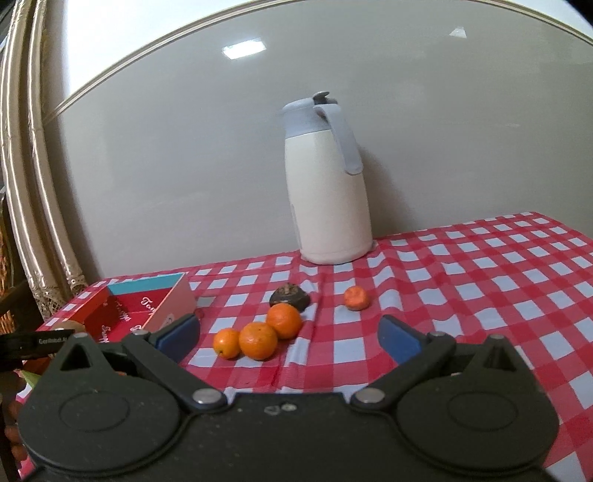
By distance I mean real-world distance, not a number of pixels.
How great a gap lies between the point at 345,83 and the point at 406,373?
0.513 meters

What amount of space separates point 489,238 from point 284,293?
0.352 m

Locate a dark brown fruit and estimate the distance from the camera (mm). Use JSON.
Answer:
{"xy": [290, 296], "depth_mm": 318}

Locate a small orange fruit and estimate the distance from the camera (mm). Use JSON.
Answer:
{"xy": [356, 298], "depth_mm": 296}

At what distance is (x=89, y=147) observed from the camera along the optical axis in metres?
0.541

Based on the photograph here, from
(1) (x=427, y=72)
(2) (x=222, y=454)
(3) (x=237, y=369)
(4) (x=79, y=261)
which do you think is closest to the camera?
(2) (x=222, y=454)

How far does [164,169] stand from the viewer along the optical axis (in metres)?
0.540

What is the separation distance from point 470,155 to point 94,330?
2.417 feet

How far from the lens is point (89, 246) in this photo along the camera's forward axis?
2.109ft

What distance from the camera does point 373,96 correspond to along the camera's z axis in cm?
43.8

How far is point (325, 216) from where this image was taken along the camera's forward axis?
0.399 metres

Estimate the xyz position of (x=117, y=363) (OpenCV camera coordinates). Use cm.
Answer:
(-5.8, 3.8, 7.4)

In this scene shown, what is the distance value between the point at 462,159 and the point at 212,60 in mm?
540

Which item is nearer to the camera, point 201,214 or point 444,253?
point 444,253

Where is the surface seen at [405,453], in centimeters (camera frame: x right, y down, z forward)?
(2.2, 3.7, 3.8)

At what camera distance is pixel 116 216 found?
1.958ft

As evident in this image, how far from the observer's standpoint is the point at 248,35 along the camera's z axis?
422 mm

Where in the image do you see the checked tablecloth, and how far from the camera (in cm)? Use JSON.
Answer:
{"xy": [481, 281], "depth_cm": 27.8}

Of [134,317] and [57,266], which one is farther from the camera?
[57,266]

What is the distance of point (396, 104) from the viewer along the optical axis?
1.432ft
